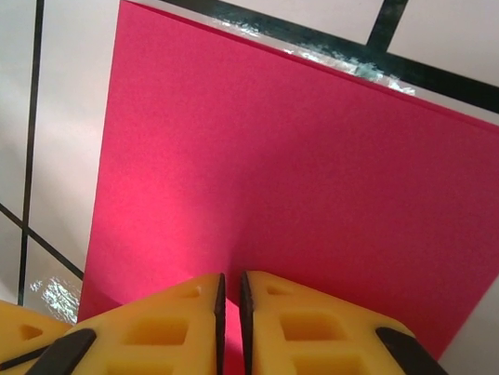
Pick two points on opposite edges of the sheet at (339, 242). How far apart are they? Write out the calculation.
Physical size ≈ 9.8 cm
Opposite edges: (100, 160), (484, 292)
Size in pixels = √((484 − 100)² + (292 − 160)²) = 406 px
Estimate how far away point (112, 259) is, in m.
0.118
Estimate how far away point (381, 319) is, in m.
0.065
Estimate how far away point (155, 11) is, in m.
0.090
